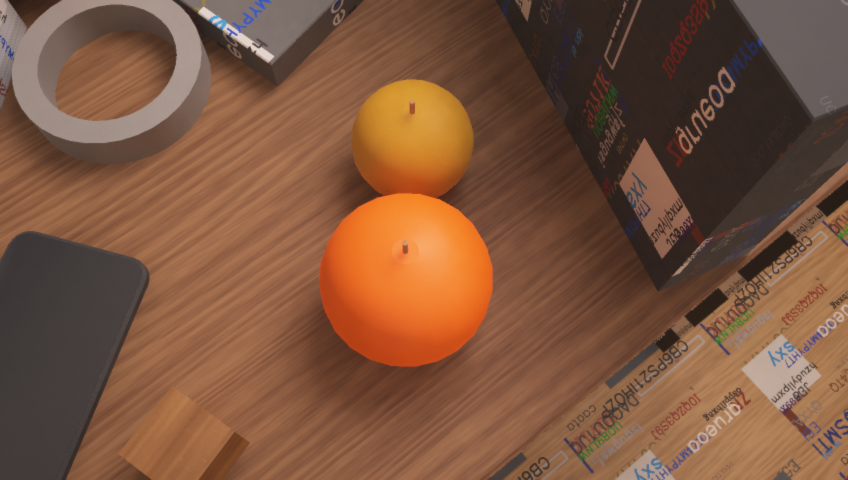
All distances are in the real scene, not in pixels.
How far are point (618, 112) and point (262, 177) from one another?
194 mm

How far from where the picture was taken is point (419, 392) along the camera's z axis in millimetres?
402

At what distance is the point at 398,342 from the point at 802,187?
18.4cm

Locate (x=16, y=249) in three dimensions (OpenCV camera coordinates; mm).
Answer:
(-213, 5, 419)

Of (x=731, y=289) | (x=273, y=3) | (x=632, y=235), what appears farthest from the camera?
(x=731, y=289)

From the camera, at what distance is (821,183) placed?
13.68 inches

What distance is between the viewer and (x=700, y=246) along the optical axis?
0.362 m

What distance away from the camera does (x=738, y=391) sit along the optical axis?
46.77 inches

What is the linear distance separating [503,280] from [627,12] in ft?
0.493

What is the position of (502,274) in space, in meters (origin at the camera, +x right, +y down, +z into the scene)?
(0.042, 0.018, 0.426)

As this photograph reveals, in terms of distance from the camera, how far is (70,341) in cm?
40.1

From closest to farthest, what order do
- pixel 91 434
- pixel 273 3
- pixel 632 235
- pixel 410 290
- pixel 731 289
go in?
1. pixel 410 290
2. pixel 91 434
3. pixel 632 235
4. pixel 273 3
5. pixel 731 289

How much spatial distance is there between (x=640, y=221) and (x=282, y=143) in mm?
200

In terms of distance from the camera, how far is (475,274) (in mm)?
358

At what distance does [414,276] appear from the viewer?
346mm

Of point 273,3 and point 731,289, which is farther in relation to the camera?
point 731,289

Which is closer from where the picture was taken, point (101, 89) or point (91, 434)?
point (91, 434)

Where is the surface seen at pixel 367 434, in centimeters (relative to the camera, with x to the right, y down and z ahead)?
(-2.8, 9.5, 39.4)

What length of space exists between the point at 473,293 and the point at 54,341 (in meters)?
0.213

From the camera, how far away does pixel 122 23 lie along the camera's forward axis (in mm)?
474

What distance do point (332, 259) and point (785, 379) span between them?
1.035 metres

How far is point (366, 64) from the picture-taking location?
473 millimetres

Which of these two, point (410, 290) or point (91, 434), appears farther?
point (91, 434)
